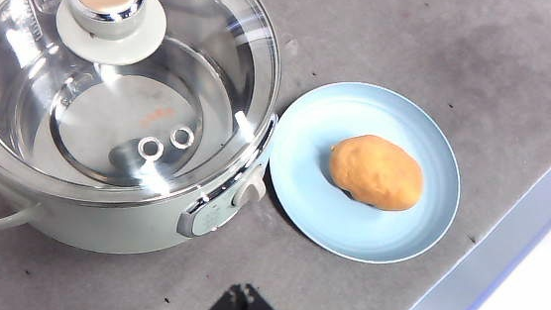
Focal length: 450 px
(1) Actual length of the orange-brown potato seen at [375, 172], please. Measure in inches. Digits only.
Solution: 3.7
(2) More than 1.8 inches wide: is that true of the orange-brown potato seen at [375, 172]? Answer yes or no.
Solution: yes
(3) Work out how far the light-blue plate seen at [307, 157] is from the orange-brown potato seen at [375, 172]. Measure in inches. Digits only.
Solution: 3.0
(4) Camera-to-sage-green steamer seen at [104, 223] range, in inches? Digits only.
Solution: 12.5
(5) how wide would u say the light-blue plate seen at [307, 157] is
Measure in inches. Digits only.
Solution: 7.7
